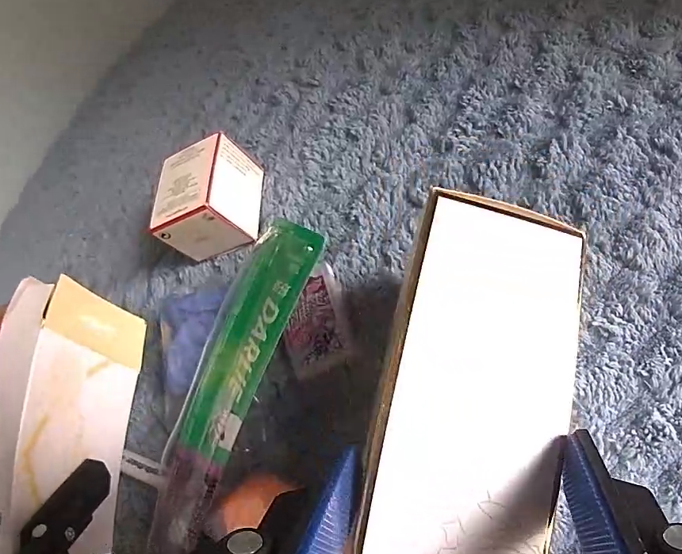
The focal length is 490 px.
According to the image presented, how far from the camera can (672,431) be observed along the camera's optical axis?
99 millimetres

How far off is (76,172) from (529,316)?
0.324 m

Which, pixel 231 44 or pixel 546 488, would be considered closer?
pixel 546 488

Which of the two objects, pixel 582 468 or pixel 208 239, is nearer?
pixel 582 468

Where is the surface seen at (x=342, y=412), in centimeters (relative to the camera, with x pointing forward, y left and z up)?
(14.7, 0.0, -4.2)

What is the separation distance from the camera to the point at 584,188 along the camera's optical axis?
0.132 m

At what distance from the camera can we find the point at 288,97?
0.211 meters

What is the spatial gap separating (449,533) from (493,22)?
7.17 inches

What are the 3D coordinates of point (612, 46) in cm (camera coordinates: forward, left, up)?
(14.3, -9.2, 8.8)

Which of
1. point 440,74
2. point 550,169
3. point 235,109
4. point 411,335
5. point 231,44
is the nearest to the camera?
point 411,335

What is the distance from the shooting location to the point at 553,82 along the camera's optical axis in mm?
149

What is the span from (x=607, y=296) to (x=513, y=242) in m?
0.033

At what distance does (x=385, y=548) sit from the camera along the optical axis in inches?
3.67

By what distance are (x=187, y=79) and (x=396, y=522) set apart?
0.265 m

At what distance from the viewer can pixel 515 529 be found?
9.1 centimetres

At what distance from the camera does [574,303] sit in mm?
108

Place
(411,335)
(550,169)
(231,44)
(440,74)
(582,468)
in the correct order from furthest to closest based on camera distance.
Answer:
(231,44) → (440,74) → (550,169) → (411,335) → (582,468)

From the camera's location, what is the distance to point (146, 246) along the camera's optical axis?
0.745 feet

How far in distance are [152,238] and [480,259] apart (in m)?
0.170

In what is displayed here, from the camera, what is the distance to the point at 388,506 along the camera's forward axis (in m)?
0.097

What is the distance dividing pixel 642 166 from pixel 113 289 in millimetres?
238

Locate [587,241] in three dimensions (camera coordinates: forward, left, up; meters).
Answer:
(0.114, -0.063, 0.010)
